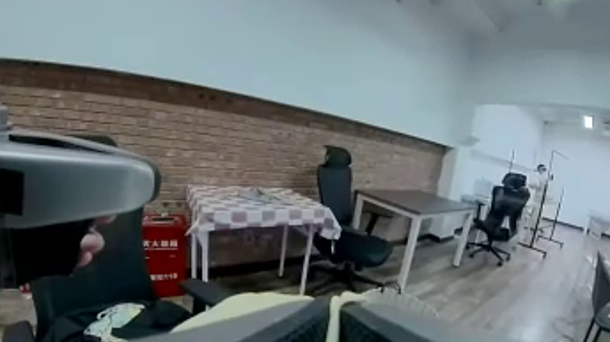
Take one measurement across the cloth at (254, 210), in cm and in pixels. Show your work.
Actual size ≈ 85.9 cm
Edge pixels: (191, 207), (333, 215)
Apparent size = √((333 − 191)² + (215 − 207)²) = 142 px
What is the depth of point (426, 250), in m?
3.309
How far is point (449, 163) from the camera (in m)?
3.634
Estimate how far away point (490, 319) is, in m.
1.850
